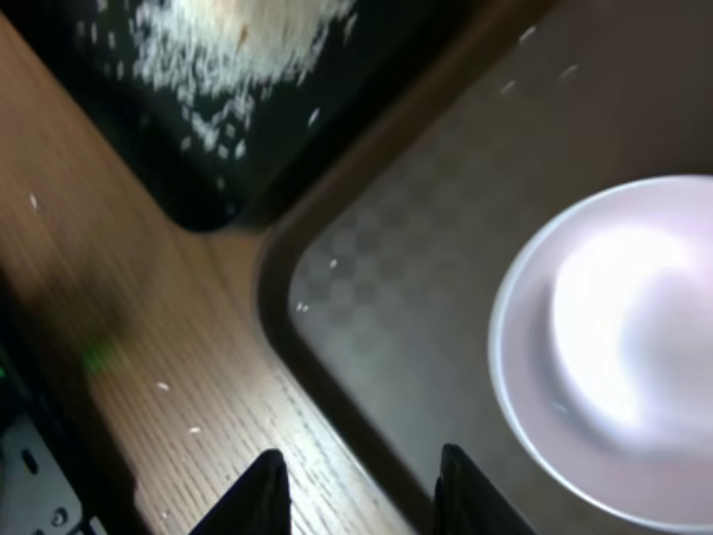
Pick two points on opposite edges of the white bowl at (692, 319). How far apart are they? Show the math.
True size ≈ 12.3 cm
Edges: (689, 177), (689, 532)
Size in the image = 532 - 177 = 355 px
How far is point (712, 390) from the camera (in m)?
0.208
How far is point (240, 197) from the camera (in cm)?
29.1
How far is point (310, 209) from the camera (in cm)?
26.6
